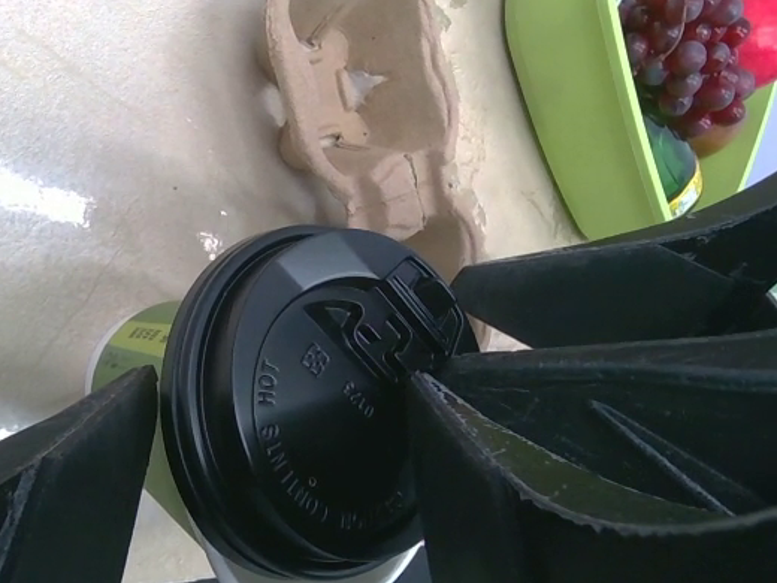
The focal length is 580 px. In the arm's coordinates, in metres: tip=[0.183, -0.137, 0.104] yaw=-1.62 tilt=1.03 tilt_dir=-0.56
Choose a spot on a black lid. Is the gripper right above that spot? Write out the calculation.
Black lid: at (299, 337)
Going straight down, the gripper lands at: (279, 385)
Error right in the picture: about -0.009 m, ignoring height (the point only appears right of the landing spot because of the viewpoint)
Error up in the picture: about 0.014 m
Picture right, in the arm's axes = (cos(yaw), sin(yaw)) = (cos(-1.62), sin(-1.62)) = (-0.049, -0.999)
Picture up, in the arm's axes = (-sin(yaw), cos(yaw)) = (0.999, -0.049)
Move = error right * picture right + error up * picture up = -0.009 * (-0.049, -0.999) + 0.014 * (0.999, -0.049) = (0.014, 0.008) m
Target = tip + move = (0.183, -0.137) + (0.014, 0.008) = (0.197, -0.129) m
Length of the move = sqrt(0.014^2 + 0.008^2) = 0.016 m
Lined up (within 0.02 m)? 0.016 < 0.02, so yes
